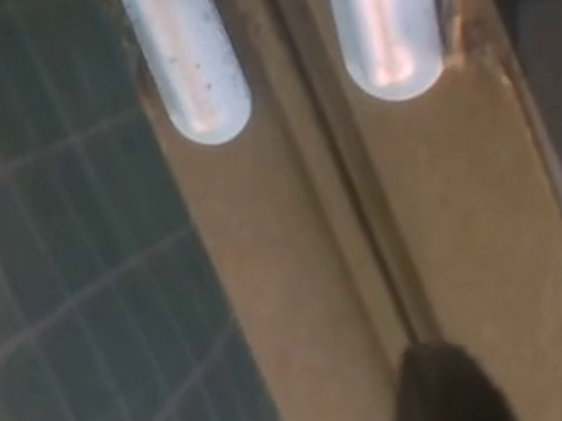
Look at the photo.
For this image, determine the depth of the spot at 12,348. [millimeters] 250 millimeters
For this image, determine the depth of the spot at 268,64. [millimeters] 206 millimeters
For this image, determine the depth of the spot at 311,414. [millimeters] 227 millimeters
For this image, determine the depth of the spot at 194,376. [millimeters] 236 millimeters
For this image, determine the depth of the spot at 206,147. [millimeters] 217 millimeters
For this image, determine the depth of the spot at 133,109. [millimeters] 221 millimeters
